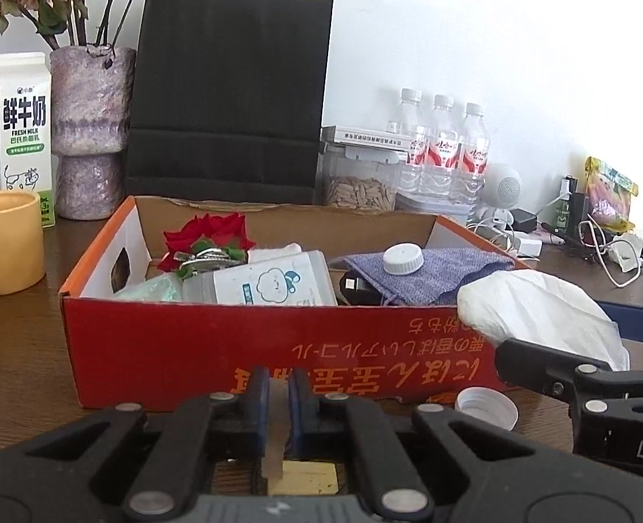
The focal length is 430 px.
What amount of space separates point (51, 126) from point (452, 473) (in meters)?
0.587

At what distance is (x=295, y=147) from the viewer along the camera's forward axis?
0.561 m

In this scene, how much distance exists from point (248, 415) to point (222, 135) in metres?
0.500

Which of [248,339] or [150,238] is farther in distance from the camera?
[150,238]

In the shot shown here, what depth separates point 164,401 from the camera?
0.214 m

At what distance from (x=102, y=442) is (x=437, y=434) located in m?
0.066

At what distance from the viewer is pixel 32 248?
1.055 ft

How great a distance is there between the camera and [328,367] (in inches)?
8.98

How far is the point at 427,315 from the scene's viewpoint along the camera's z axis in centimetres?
23.1

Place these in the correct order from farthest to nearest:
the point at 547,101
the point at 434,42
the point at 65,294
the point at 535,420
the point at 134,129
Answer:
the point at 547,101 → the point at 434,42 → the point at 134,129 → the point at 535,420 → the point at 65,294

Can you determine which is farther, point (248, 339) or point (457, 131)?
point (457, 131)

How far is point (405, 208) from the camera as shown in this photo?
0.630 m

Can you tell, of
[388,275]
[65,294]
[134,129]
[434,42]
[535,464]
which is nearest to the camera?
[535,464]

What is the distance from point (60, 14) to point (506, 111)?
2.487 feet

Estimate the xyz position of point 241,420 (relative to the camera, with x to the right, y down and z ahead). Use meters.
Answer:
(-0.017, 0.036, 0.091)

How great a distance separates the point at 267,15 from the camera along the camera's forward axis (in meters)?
0.500

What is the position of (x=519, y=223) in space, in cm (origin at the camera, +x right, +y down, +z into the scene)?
(37.1, -7.1, 74.7)

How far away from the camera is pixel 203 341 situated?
0.667 ft

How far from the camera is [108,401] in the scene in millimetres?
206

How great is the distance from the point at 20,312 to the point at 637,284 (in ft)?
2.833

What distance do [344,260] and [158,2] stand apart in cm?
42.3

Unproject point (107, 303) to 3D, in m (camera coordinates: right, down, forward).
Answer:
(-0.100, 0.020, 0.185)

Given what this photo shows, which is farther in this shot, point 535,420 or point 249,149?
point 249,149
